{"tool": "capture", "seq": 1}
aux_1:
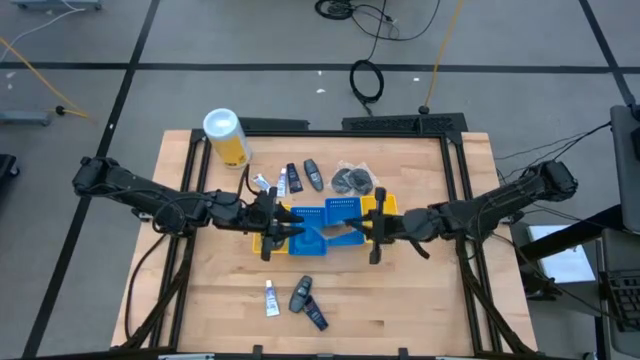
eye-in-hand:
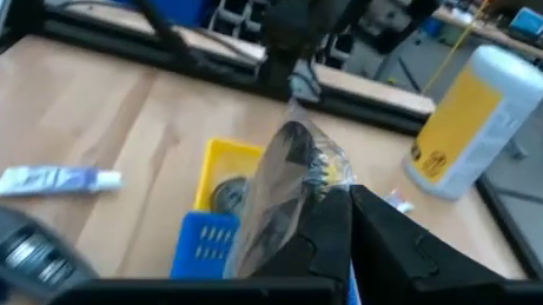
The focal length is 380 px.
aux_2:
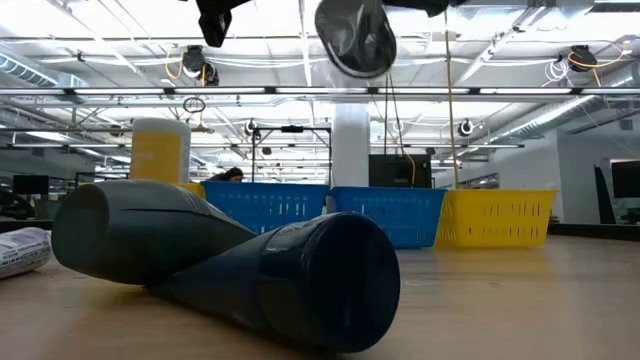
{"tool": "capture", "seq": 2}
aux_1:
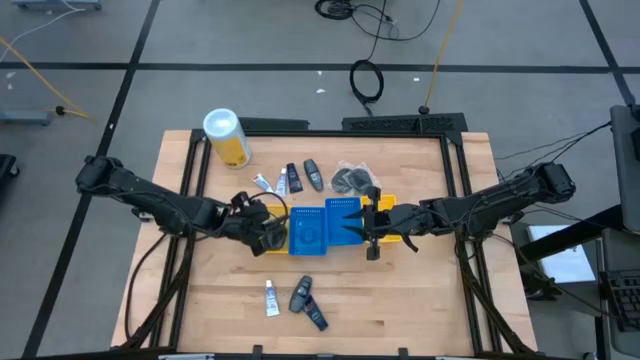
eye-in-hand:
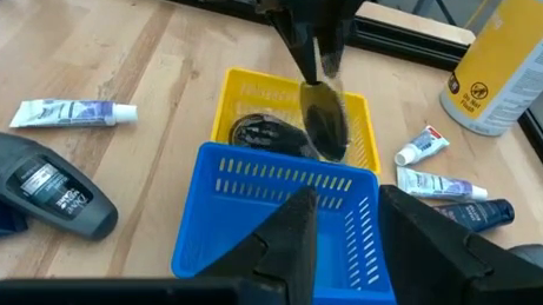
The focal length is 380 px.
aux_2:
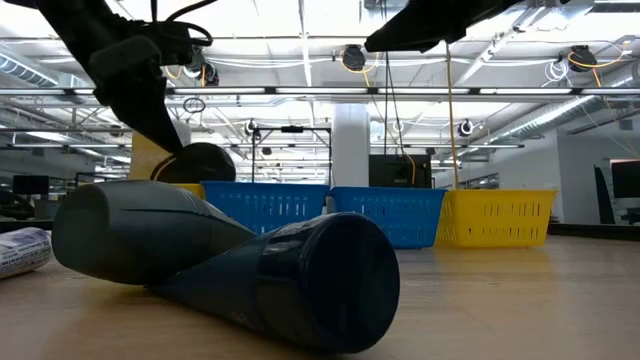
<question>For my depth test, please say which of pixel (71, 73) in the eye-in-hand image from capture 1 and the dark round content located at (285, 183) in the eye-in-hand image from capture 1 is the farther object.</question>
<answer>Pixel (71, 73) in the eye-in-hand image from capture 1.</answer>
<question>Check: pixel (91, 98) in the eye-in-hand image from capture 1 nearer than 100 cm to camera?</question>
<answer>Yes.</answer>
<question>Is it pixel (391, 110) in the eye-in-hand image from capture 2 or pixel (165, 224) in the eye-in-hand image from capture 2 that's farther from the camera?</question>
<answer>Pixel (391, 110) in the eye-in-hand image from capture 2.</answer>
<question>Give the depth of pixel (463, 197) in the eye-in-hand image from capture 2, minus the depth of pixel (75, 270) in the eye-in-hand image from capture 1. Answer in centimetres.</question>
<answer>8.8 cm.</answer>
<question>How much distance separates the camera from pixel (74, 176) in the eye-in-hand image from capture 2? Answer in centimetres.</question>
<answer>30.0 cm.</answer>
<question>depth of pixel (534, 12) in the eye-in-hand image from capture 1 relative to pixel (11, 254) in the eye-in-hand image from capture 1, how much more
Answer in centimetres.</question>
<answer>199.2 cm.</answer>
